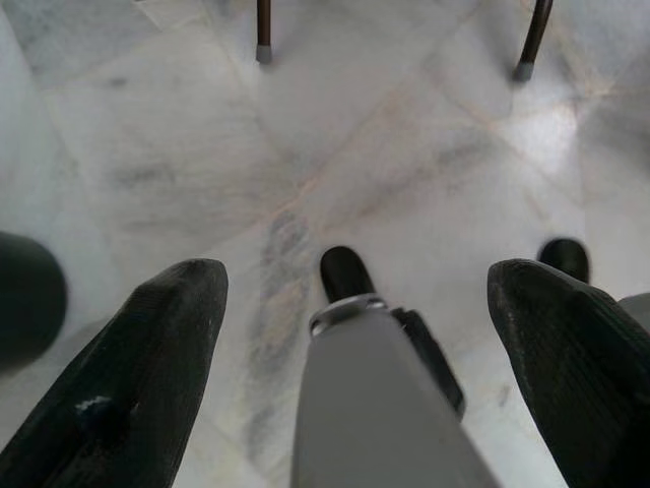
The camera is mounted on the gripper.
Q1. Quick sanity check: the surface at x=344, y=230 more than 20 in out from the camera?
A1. Yes.

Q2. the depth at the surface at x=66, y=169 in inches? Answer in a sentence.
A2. The depth of the surface at x=66, y=169 is 27.0 in.

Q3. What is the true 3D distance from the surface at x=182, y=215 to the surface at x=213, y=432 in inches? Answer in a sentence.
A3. The 3D distance between the surface at x=182, y=215 and the surface at x=213, y=432 comes to 13.5 in.

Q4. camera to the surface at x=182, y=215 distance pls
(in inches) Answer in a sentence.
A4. In camera coordinates, the surface at x=182, y=215 has a depth of 26.2 in.

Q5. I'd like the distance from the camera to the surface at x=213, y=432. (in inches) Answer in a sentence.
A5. Along the camera's viewing axis, the surface at x=213, y=432 is 25.2 in out.

